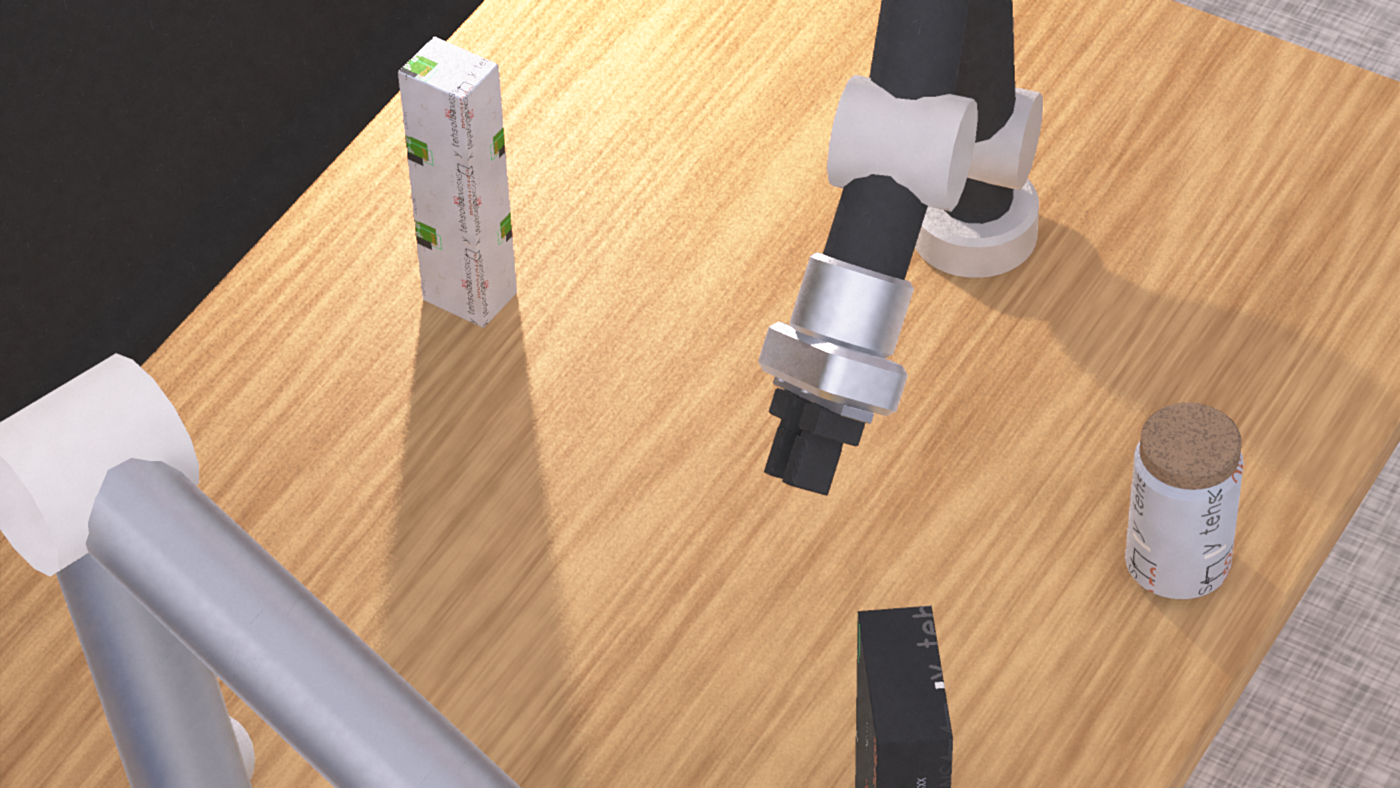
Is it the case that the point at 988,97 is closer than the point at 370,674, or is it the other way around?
the point at 370,674

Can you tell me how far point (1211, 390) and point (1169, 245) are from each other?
0.127 m

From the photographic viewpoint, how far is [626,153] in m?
2.487

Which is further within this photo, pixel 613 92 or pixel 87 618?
pixel 613 92

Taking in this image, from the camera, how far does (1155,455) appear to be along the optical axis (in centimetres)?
214.6

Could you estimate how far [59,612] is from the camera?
223.1 centimetres

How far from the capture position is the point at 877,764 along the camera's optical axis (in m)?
1.945

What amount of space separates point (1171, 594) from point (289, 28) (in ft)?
2.250

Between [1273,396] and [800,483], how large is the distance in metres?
0.418

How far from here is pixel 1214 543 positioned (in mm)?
2181

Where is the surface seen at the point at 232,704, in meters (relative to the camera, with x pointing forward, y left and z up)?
(2.182, 0.268, -0.178)

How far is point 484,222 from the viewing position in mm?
2325

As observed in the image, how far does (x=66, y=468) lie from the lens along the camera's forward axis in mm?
1358

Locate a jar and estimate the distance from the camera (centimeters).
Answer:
(1184,501), 214.9 centimeters

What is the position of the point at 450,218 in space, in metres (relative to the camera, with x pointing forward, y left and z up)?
(2.324, 0.153, 0.107)

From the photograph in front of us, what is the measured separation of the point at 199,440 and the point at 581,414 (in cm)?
23.4

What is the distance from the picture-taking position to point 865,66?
253.9 centimetres

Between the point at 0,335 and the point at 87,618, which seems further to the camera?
the point at 0,335
